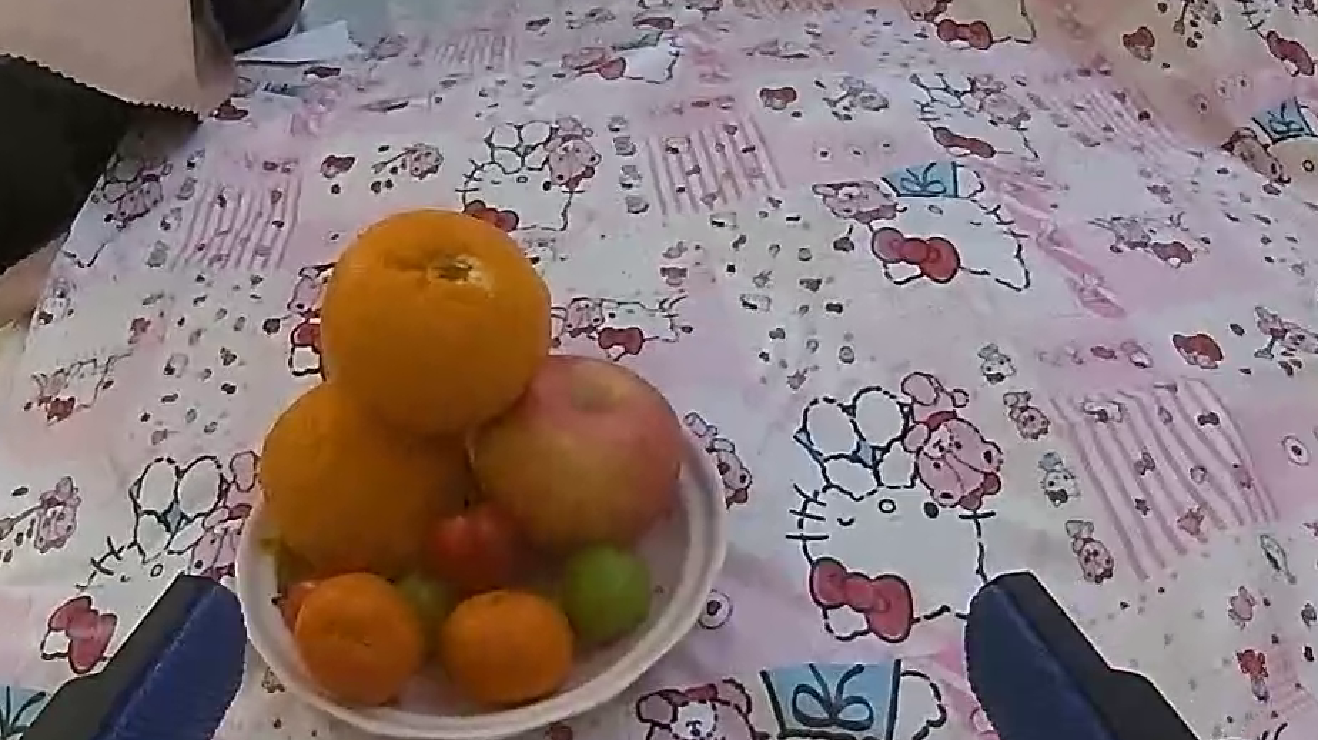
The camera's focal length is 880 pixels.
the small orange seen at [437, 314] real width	79 mm
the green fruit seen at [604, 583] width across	33 mm
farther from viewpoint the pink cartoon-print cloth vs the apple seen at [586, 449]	The pink cartoon-print cloth
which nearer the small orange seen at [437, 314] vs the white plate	The small orange
